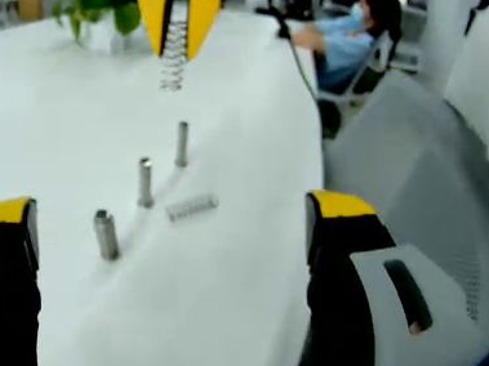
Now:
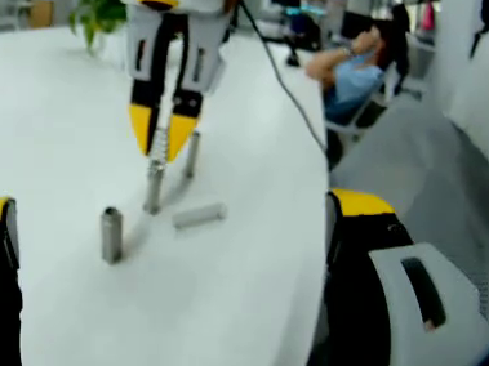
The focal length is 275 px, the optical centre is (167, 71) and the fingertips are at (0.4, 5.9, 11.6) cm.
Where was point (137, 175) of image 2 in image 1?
[130, 169]
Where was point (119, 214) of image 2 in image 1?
[110, 216]
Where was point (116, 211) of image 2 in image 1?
[107, 214]
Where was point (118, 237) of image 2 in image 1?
[112, 237]
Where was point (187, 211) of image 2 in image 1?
[180, 202]
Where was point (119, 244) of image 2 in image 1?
[114, 242]
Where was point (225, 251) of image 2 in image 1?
[219, 241]
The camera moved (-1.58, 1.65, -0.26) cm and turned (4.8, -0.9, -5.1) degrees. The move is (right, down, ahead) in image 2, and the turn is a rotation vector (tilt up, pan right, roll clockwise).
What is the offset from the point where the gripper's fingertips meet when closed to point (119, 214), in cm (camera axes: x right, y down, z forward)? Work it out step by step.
In image 1: (110, 216)
Lens distortion: too large to triangulate
Estimated depth ~ 17.5 cm
Right of the camera ~ -3.4 cm
Down from the camera ~ 10.2 cm
From the fingertips = (right, down, depth) - fingertips = (-3.4, 10.2, 17.5) - (0.4, 5.9, 11.6) = (-3.8, 4.3, 5.9) cm
Is that point where the fingertips would close? no
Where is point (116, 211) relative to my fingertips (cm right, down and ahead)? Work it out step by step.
In image 1: (107, 214)
Lens distortion: noticeable, but triangulation still works here
Without the rotation = (107, 214) rotated by (-4.8, 0.9, 5.1) degrees = (95, 238)
Parallax in y = 238 - 211 = 27 px
Pixels from centre = 238 - 71 = 167 px
Depth = (focal length * move down - pixels from centre * move ahead) / parallax = (275 * 1.65 - 167 * (-0.26)) / 27 = (453.75 - (-43.42)) / 27 = 497.17 / 27 = 18.4 cm
Right of the camera ~ -3.8 cm
Down from the camera ~ 10.5 cm
From the fingertips = (right, down, depth) - fingertips = (-3.8, 10.5, 18.4) - (0.4, 5.9, 11.6) = (-4.2, 4.6, 6.8) cm
Is that point where the fingertips would close? no
